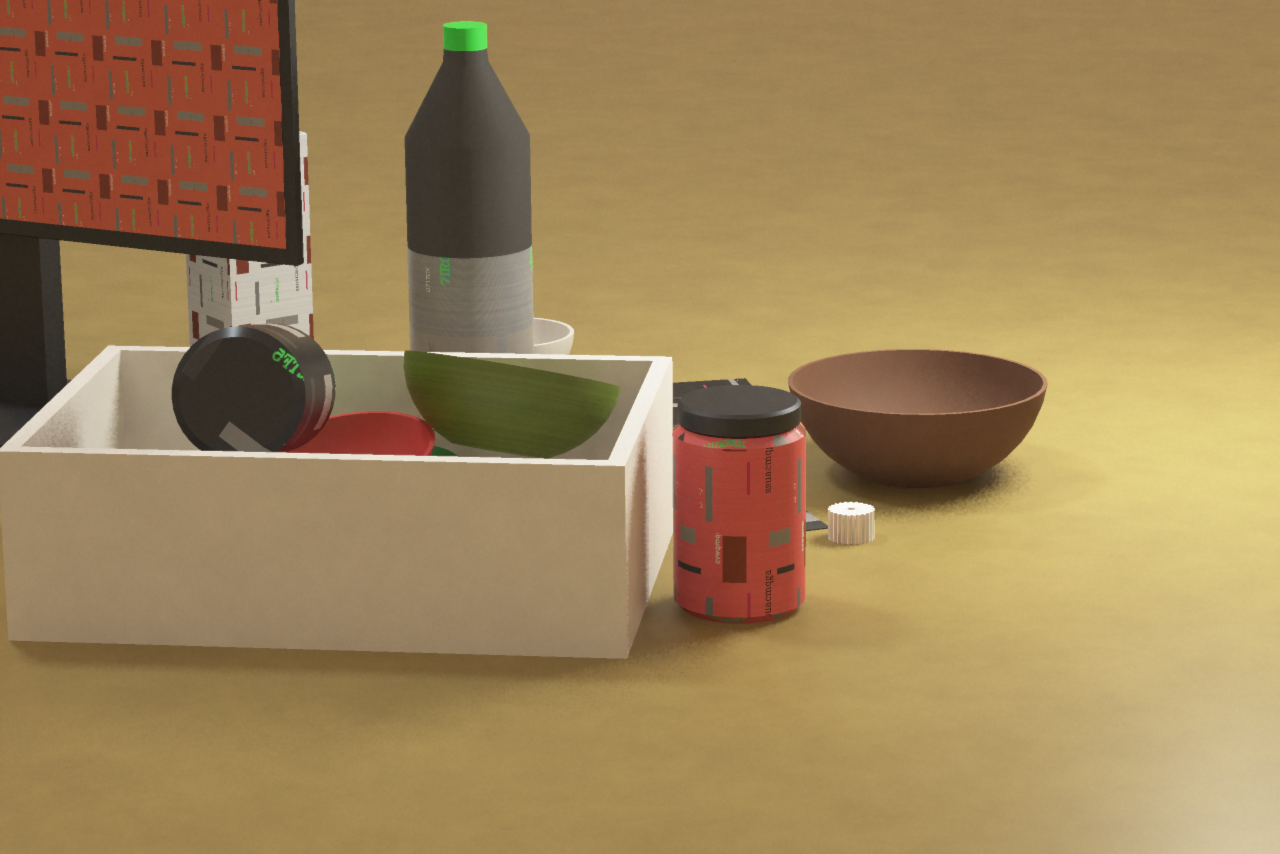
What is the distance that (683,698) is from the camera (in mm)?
2085

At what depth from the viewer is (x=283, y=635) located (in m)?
2.174

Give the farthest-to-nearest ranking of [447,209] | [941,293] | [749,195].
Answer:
[749,195], [941,293], [447,209]

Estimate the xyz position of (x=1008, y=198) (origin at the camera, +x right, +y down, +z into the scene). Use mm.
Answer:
(351, -218, 3429)

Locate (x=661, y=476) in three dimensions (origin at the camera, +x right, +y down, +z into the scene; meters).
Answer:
(0.014, 0.032, 2.321)

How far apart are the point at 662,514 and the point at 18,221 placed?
0.598 m

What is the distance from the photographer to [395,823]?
1.901 meters

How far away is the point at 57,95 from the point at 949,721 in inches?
35.72

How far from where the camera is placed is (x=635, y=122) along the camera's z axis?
12.545 ft

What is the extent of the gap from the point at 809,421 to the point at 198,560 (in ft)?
1.652

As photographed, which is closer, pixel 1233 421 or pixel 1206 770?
pixel 1206 770

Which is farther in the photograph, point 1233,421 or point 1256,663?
point 1233,421

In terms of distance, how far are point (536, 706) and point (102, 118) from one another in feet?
2.343

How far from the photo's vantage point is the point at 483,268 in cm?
250.3

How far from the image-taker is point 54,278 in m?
2.669

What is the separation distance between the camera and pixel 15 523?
217.5cm

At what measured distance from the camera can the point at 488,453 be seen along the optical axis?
2.390 m
